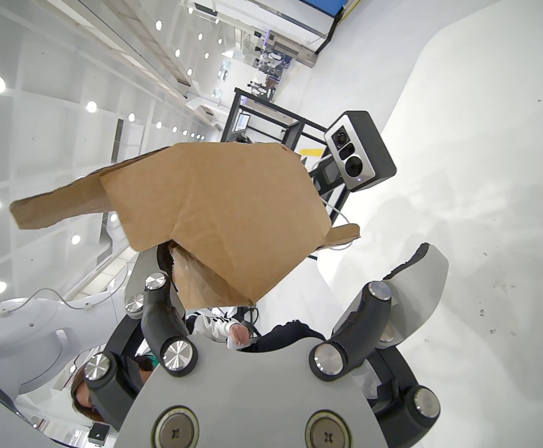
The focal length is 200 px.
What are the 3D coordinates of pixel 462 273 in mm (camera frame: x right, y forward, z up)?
(249, 227, -63)

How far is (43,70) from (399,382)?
414.9 cm

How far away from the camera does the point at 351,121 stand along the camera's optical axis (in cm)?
16.4

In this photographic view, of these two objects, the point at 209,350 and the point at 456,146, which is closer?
the point at 209,350

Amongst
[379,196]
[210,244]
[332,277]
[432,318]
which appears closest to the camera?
[210,244]

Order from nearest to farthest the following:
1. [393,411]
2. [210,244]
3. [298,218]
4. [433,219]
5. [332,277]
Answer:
[393,411] < [210,244] < [298,218] < [433,219] < [332,277]

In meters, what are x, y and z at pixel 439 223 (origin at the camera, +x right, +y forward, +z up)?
(0.257, 0.270, -0.002)

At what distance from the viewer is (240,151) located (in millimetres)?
119

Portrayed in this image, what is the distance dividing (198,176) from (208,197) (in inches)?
0.45

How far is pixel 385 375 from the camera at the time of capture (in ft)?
0.251

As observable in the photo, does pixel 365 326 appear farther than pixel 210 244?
No

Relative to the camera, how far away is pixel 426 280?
0.073 metres

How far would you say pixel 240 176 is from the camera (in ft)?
0.373

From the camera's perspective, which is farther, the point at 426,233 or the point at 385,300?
the point at 426,233

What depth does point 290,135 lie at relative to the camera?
3.919 ft

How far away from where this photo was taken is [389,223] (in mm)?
354

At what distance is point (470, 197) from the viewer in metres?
0.239

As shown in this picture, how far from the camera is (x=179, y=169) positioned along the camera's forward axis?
0.098 meters

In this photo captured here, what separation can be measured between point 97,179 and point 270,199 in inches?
3.36

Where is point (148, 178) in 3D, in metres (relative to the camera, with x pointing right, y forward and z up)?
(-0.053, 0.096, 0.020)

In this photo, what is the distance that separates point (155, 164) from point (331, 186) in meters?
0.186

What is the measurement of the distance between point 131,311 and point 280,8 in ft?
14.347

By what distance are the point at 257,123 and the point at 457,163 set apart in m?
3.501
